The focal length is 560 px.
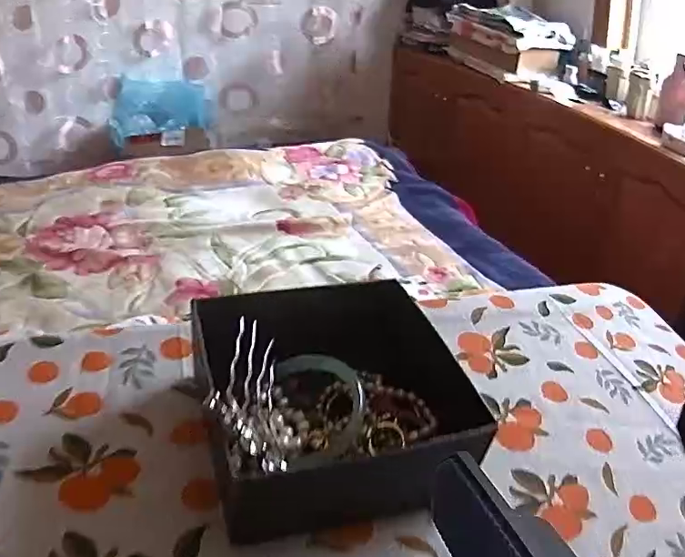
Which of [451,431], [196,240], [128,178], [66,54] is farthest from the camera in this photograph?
[66,54]

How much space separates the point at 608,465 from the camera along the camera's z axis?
31.2cm

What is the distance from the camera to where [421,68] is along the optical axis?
2.09 m

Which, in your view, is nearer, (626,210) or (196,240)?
(196,240)

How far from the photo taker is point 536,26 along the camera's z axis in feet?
5.38

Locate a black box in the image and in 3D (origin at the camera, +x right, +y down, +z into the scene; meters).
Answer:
[357,487], at (0.009, 0.091, 0.236)

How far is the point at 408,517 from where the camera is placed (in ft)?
0.88

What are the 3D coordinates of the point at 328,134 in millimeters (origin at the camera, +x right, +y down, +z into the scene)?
(-42, -590, 2259)

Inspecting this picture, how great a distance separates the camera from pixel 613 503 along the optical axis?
286mm

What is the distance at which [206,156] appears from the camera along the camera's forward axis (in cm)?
139.7

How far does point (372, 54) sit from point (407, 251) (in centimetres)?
136.4

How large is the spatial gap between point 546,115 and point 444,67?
21.09 inches

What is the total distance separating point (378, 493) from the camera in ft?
0.81

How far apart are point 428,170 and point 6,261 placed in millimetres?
1641

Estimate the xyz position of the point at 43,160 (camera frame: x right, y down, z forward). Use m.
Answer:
(-1.086, -0.455, 1.829)

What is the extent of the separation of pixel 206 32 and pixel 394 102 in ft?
2.73

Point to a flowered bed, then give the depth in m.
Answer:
[120,232], 1.073 m

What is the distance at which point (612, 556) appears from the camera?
0.837 feet

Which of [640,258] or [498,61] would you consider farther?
[498,61]
